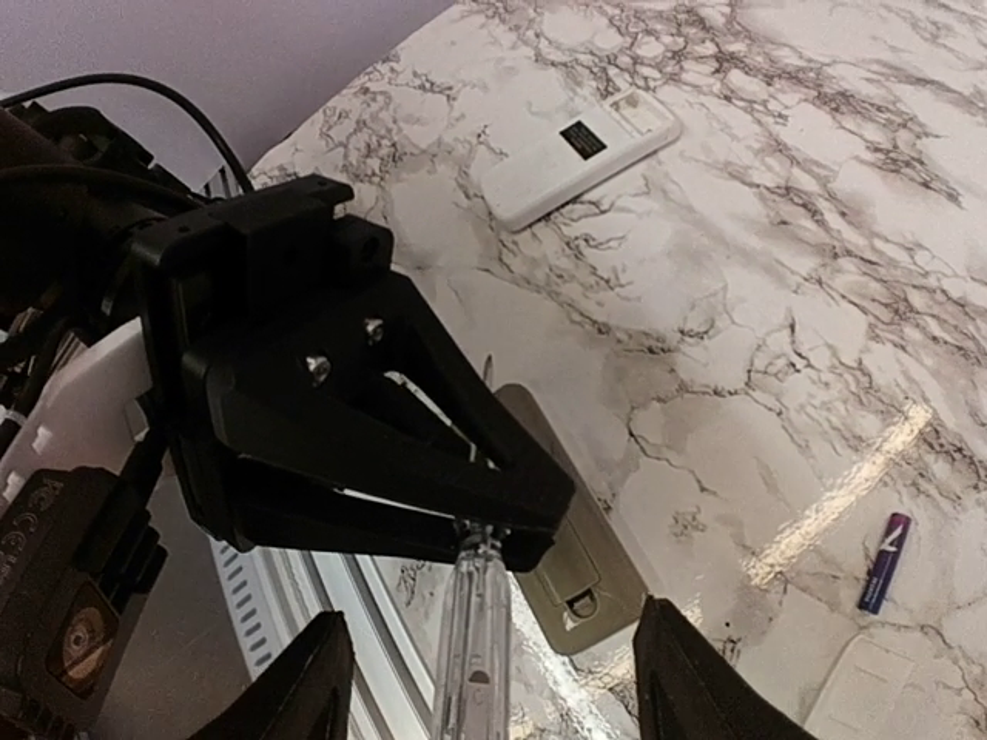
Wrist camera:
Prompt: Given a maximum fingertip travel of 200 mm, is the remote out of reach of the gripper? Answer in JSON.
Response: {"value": true}

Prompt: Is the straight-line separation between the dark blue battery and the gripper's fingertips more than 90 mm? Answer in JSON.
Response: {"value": true}

